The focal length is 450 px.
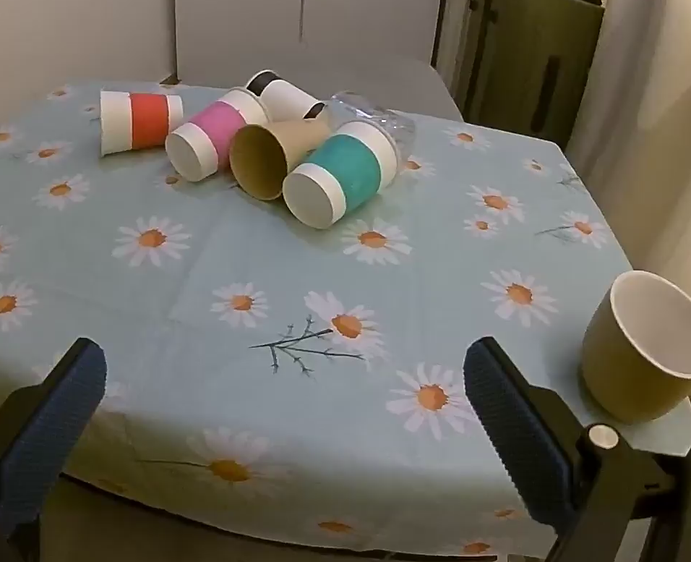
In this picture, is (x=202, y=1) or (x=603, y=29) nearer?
(x=603, y=29)

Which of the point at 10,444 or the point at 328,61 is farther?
the point at 328,61

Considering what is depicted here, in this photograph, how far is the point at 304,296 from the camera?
1.045 ft

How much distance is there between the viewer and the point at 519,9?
918 millimetres

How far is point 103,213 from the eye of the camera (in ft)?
1.15

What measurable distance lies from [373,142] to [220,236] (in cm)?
15.3

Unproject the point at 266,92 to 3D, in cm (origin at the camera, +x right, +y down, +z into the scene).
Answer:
(-8.3, -20.3, 44.4)

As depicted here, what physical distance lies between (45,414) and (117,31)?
1.45 metres

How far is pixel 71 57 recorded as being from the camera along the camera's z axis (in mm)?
918

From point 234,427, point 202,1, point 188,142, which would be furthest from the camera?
point 202,1

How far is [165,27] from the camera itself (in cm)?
138.9

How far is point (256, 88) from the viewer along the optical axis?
44.5cm

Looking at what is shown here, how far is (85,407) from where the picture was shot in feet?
0.30

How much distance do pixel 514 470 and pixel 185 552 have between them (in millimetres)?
585

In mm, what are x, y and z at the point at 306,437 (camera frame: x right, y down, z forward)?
(-19, 88, 238)

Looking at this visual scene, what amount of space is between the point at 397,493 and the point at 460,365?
9.6 centimetres

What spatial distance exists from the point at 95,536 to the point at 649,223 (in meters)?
1.21

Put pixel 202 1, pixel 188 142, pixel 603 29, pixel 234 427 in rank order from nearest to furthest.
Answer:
pixel 234 427 → pixel 188 142 → pixel 603 29 → pixel 202 1

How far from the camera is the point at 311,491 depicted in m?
0.24

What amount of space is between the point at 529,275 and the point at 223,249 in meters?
0.26

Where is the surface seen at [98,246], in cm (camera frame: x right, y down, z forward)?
(-20.0, -2.4, 32.2)

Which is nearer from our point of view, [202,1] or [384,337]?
[384,337]

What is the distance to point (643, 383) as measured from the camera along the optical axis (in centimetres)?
22.5
